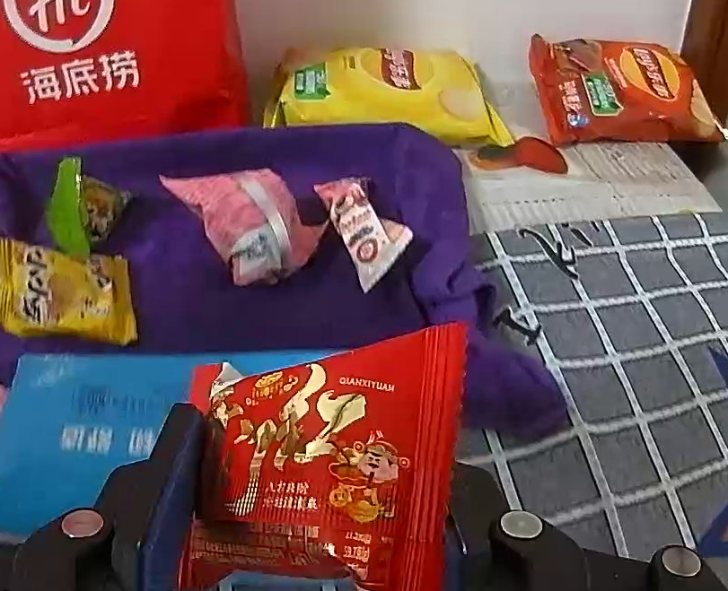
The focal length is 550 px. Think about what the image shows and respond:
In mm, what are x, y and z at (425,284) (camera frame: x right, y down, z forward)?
(31, -5, 283)

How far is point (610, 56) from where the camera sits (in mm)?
449

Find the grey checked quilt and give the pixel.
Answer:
(651, 351)

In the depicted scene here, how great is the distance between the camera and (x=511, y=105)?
0.477m

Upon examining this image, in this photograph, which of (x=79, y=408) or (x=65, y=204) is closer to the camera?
(x=79, y=408)

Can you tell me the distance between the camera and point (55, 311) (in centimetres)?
25.9

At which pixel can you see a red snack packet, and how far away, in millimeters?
(337,467), 89 millimeters

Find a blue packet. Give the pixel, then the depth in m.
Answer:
(85,440), 0.183 m

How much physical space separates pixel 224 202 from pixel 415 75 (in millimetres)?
212

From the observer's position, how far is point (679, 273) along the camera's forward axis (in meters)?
0.326

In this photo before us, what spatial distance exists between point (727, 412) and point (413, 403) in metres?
0.258

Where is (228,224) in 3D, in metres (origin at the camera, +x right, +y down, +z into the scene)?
(-0.073, -0.038, 0.292)

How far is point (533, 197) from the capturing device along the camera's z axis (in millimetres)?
382

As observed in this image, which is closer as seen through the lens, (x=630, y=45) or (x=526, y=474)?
(x=526, y=474)

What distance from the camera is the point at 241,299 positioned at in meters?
0.303

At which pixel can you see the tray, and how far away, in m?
(202, 270), 0.320 m

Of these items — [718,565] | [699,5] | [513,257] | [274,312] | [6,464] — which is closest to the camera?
[6,464]

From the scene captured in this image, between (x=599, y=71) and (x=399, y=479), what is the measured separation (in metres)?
0.464

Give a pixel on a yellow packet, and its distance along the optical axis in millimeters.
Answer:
[63, 297], 262 millimeters

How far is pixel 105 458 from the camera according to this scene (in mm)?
179

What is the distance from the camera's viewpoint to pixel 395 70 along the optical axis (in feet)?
1.379

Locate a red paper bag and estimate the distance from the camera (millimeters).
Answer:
[85, 1], 298 millimeters

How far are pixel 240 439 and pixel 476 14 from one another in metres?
0.474
